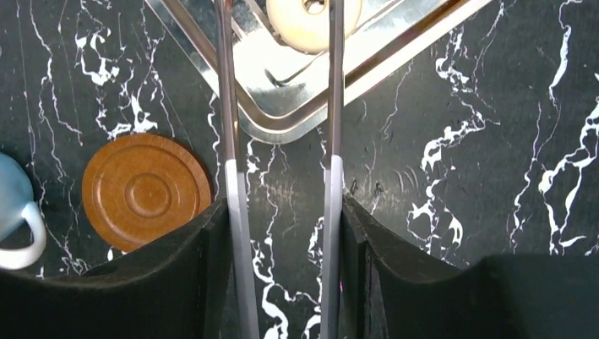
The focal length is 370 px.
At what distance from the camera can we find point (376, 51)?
0.293m

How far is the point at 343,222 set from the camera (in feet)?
0.413

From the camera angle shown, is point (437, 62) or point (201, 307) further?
point (437, 62)

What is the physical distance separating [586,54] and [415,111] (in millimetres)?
147

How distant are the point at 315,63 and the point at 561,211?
0.256 m

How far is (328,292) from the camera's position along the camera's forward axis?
127mm

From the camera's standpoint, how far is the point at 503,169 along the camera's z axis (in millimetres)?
315

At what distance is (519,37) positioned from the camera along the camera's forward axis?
0.951 feet

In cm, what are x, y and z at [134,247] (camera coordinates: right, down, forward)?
(-14.4, 6.8, 32.2)

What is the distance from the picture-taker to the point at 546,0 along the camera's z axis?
0.283 m

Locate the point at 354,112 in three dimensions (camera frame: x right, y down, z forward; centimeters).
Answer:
(4.6, -4.7, 30.5)

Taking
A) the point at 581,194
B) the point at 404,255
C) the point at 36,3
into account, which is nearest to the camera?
the point at 404,255

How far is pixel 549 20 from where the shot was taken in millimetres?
287

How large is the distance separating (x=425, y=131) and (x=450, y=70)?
5.3cm

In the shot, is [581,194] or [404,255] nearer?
[404,255]

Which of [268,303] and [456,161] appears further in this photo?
[268,303]

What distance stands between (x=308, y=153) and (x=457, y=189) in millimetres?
135

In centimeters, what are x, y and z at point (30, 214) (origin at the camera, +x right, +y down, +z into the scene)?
(-22.2, 3.7, 30.3)

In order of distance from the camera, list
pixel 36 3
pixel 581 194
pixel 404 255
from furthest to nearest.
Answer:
1. pixel 581 194
2. pixel 36 3
3. pixel 404 255

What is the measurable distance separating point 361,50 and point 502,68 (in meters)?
0.118

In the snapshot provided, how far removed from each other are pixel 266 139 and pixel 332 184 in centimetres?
17.6

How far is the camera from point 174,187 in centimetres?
31.3

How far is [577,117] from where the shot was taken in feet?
0.999
